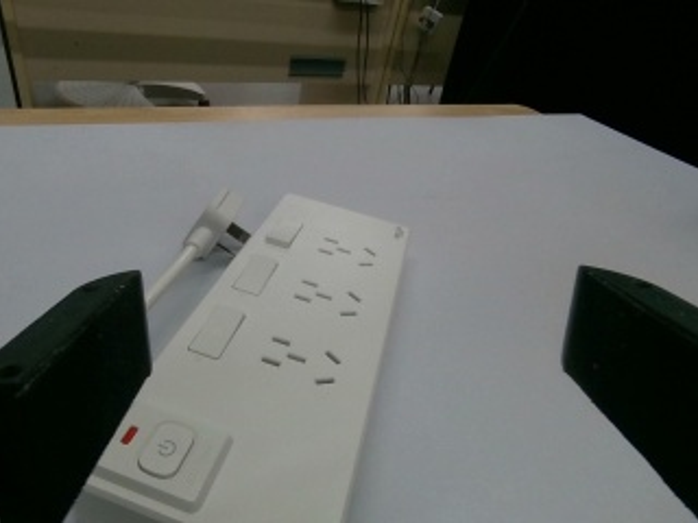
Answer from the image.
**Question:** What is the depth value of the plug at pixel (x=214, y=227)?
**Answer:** 25.7 cm

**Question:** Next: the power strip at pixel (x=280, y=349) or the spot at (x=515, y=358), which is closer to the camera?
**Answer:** The power strip at pixel (x=280, y=349)

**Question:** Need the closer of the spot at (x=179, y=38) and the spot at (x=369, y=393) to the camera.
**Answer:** The spot at (x=369, y=393)

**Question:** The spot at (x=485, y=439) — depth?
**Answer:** 21.5 cm

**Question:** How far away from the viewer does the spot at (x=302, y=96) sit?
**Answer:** 217.6 cm

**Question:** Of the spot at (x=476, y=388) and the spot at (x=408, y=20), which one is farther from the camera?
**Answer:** The spot at (x=408, y=20)

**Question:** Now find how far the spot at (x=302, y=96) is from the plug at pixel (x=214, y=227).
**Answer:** 206.4 cm

